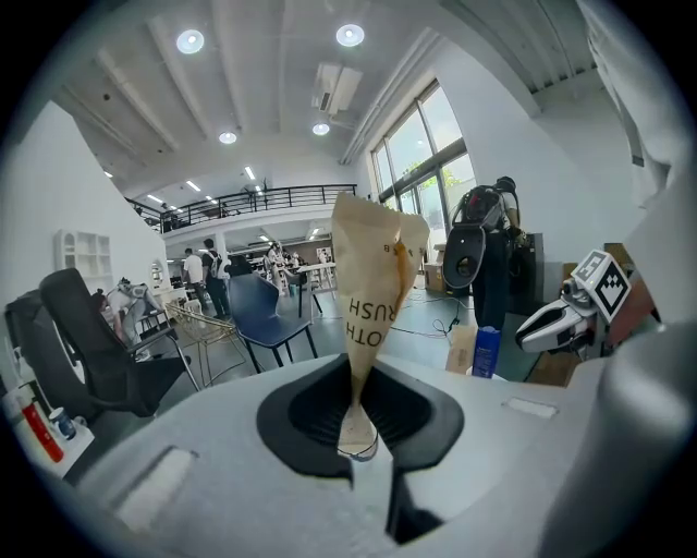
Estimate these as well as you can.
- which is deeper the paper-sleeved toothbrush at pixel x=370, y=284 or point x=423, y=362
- Point x=423, y=362 is farther.
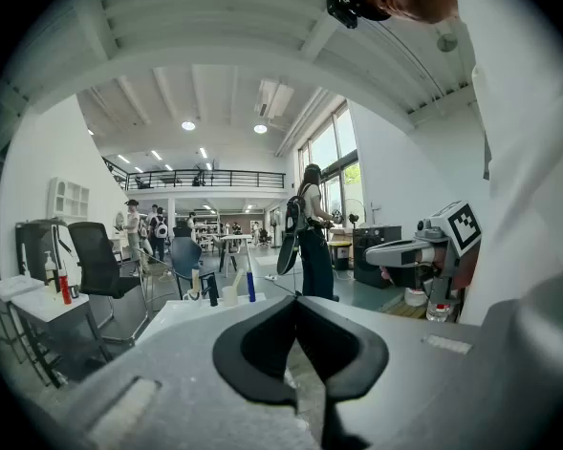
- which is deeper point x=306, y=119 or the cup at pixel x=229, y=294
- Point x=306, y=119 is farther.
